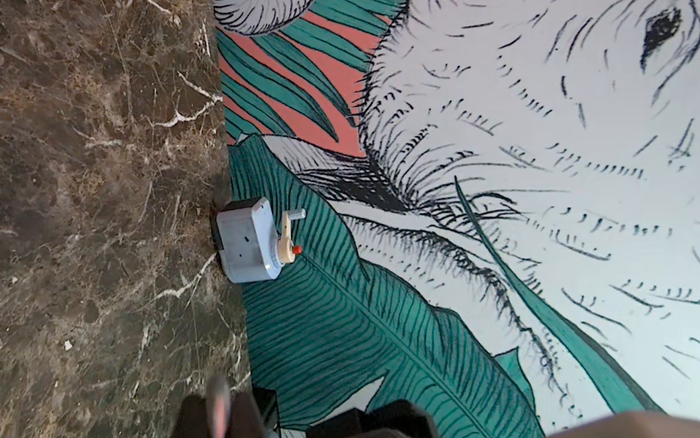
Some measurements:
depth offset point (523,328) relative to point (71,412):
13.6 inches
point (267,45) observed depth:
24.9 inches
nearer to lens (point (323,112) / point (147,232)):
point (147,232)
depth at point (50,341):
11.1 inches
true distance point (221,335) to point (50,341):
10.7 inches
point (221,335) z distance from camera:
21.5 inches
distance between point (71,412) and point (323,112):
18.0 inches
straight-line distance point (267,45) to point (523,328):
18.2 inches
